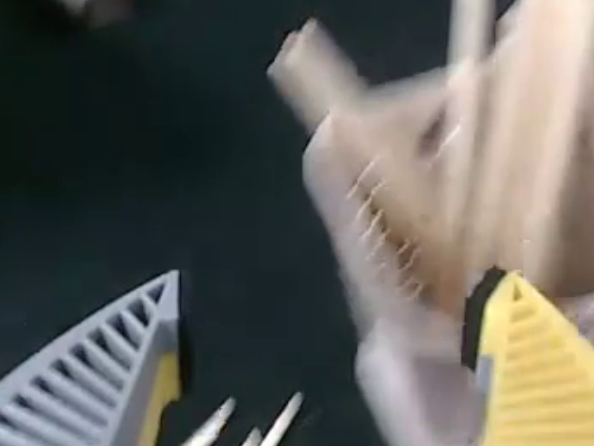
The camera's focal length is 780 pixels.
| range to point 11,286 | 15.1 in |
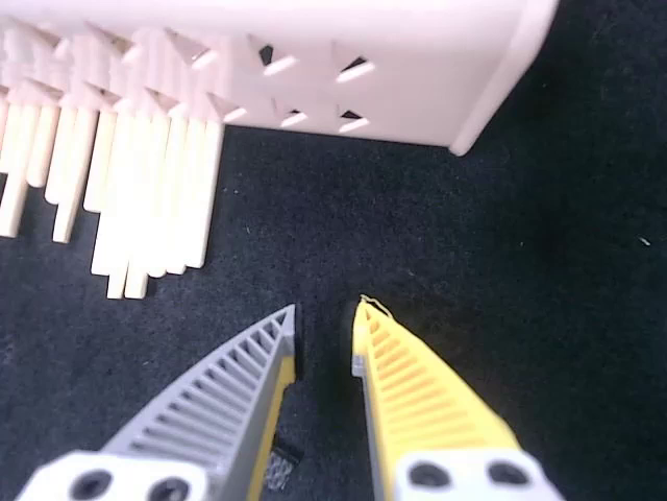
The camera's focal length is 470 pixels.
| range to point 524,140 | 5.8 in |
